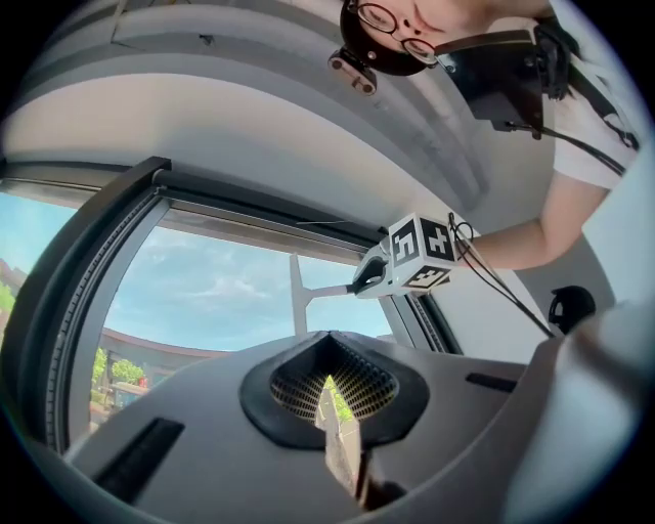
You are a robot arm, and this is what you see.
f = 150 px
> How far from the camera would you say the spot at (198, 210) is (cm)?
roughly 35.4 cm
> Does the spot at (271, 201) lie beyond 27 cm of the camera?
yes
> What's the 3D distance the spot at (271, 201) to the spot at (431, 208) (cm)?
roughly 56.1 cm
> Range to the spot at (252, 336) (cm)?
roughly 44.9 cm
